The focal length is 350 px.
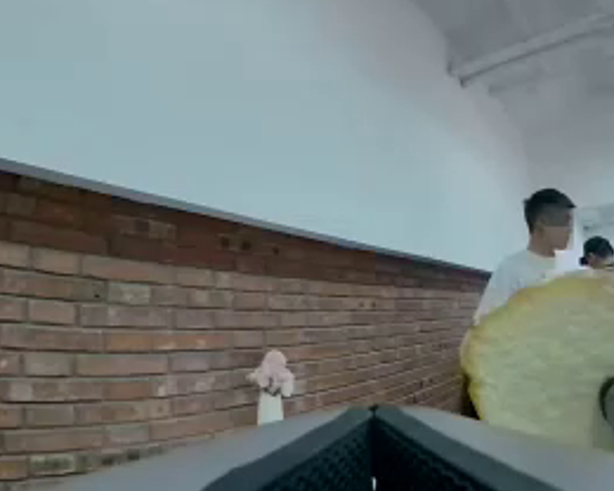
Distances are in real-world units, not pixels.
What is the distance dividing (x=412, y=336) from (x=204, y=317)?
3.568 feet

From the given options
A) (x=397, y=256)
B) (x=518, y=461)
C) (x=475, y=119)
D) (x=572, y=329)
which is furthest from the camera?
(x=475, y=119)

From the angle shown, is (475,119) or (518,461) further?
(475,119)

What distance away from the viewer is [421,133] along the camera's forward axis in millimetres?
1721

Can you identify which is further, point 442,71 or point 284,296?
point 442,71

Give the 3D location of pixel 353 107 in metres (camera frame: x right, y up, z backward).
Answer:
(0.170, 0.545, -1.338)

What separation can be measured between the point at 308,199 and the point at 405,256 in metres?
0.632

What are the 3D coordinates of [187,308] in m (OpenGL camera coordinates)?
(-0.324, -0.167, -0.958)

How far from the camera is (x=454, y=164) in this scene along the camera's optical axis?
1968 millimetres

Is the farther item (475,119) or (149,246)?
(475,119)

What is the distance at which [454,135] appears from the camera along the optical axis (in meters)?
2.037

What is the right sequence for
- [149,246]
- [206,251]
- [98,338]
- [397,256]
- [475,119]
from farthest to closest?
[475,119]
[397,256]
[206,251]
[149,246]
[98,338]

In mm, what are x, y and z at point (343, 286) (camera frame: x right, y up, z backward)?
(141, -162, -1383)

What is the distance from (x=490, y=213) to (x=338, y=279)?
5.145 ft

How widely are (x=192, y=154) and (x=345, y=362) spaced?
3.064ft

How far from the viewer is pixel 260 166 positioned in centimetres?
100.6

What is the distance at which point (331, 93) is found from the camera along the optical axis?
1.256m

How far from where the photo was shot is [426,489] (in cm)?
7.6

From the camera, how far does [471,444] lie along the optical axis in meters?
0.079

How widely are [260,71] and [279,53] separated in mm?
127

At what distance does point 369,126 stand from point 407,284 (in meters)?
0.790

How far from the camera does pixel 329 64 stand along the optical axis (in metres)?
1.266

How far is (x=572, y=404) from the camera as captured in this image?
0.435 feet
